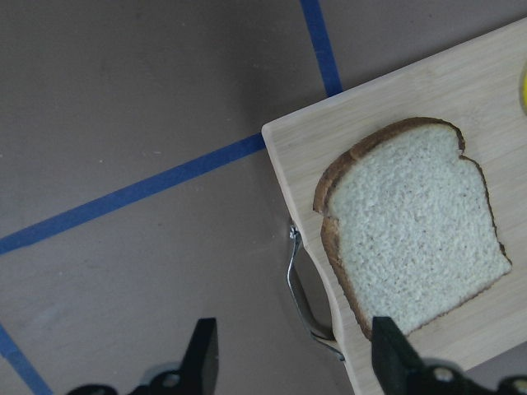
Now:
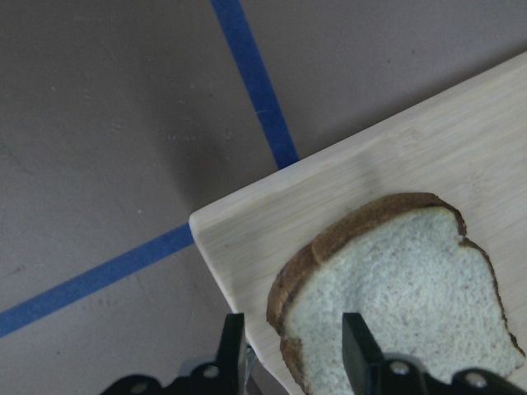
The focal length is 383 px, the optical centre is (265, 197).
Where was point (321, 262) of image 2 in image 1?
[357, 159]
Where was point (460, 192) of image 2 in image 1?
[462, 123]
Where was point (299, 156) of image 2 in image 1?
[343, 88]
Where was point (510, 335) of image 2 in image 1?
[500, 243]
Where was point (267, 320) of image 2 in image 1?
[313, 208]
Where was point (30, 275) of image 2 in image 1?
[149, 159]
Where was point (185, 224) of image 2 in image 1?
[258, 133]
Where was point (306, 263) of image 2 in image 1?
[346, 160]
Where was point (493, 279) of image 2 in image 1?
[485, 190]
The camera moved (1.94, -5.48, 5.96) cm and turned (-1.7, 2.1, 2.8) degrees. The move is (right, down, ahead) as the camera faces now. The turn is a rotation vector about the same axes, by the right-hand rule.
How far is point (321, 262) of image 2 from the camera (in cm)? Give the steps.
Same point in image 1: (357, 159)
Lens distortion: small
Without the rotation = (357, 159) rotated by (1.7, -2.1, -2.8) degrees = (340, 144)
Shift in y = 144 − 262 = -118 px
Pixels from centre = 144 − 197 = -53 px
Depth = (focal length × move down − pixels from centre × move ahead) ÷ shift = (383 × (-5.48) − (-53) × 5.96) ÷ (-118) = (-2098.84 − (-315.88)) ÷ (-118) = -1782.96 ÷ (-118) = 15.1 cm
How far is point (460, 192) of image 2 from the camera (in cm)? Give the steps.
Same point in image 1: (462, 123)
Lens distortion: small
Without the rotation = (462, 123) rotated by (1.7, -2.1, -2.8) degrees = (442, 103)
Shift in y = 103 − 192 = -89 px
Pixels from centre = 103 − 197 = -94 px
Depth = (focal length × move down − pixels from centre × move ahead) ÷ shift = (383 × (-5.48) − (-94) × 5.96) ÷ (-89) = (-2098.84 − (-560.24)) ÷ (-89) = -1538.6 ÷ (-89) = 17.3 cm
